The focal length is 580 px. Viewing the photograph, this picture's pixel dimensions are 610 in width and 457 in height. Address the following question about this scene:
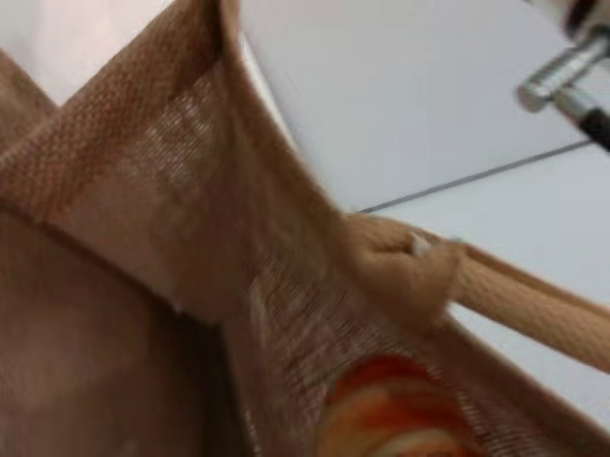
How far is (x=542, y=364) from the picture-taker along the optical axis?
1.716 ft

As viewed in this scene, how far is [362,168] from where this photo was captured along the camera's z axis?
0.786 m

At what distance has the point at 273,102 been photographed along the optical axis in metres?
0.765

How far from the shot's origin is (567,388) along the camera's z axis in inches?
19.67

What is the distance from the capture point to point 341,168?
79.8cm

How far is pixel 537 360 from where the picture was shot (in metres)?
0.528
